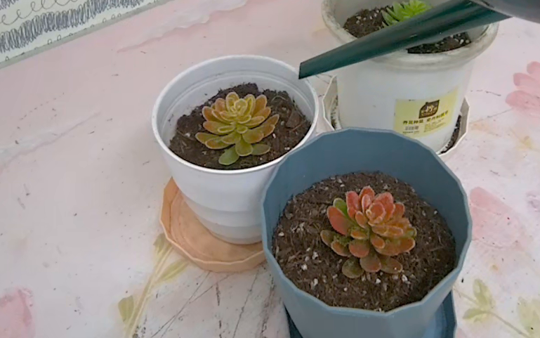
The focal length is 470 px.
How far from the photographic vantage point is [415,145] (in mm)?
337

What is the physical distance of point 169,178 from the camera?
0.510 meters

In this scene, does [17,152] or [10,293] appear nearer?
[10,293]

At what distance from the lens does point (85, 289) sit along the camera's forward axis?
0.446 meters

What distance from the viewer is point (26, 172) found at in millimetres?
535

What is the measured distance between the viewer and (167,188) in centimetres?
48.9

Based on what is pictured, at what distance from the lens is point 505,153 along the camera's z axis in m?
0.482

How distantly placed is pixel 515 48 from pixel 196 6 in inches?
18.26

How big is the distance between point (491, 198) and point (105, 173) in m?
0.392

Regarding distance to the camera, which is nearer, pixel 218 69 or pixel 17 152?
pixel 218 69

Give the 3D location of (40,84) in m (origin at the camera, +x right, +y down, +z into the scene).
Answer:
(-0.272, -0.102, 0.623)

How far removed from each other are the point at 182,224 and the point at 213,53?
258mm

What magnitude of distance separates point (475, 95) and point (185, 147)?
13.92 inches

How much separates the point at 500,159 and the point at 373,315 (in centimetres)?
29.8

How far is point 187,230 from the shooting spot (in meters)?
0.458

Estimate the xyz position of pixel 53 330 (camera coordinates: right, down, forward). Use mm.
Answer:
(-165, 114, 428)

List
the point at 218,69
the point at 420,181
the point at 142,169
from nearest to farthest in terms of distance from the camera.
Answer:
the point at 420,181, the point at 218,69, the point at 142,169

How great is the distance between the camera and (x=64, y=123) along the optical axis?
57.6 cm

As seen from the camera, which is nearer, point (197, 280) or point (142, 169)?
point (197, 280)

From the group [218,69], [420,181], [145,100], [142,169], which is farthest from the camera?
[145,100]

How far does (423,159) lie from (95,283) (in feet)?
0.966

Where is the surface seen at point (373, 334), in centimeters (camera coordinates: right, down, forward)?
(6.3, 8.8, 28.5)

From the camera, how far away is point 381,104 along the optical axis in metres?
0.428
